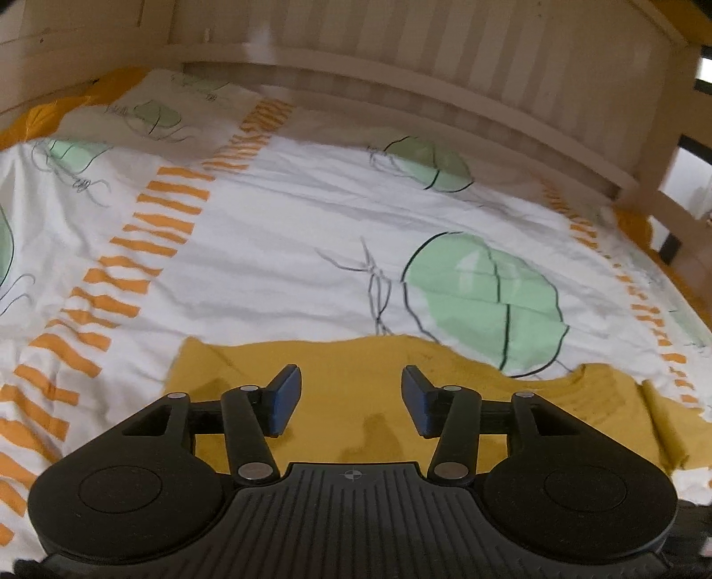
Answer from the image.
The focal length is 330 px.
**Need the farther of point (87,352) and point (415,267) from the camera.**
Point (415,267) lies farther out.

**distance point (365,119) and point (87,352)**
Somewhere around 89 cm.

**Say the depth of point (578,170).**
Roughly 96 cm.

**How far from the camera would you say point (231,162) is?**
54 cm from the camera.

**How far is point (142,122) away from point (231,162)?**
That's roughly 21 cm.

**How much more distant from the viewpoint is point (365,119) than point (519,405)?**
Just about 76 cm.

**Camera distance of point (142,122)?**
Its depth is about 47 cm.

